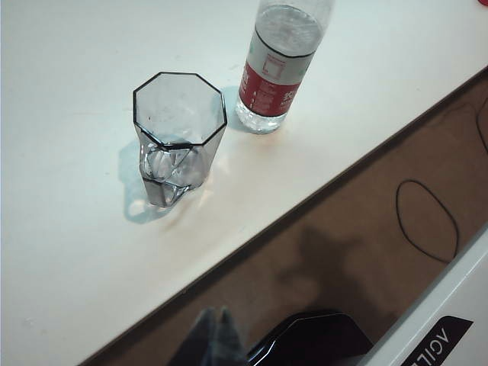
| the white housing at x=450, y=320 side relative to gripper (left/right) | right |
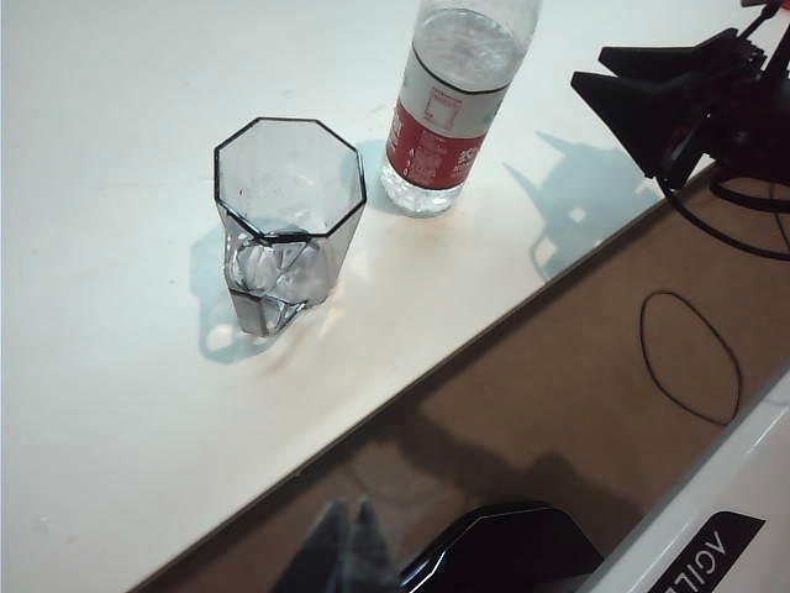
| the mug side relative to gripper (left/right) | left |
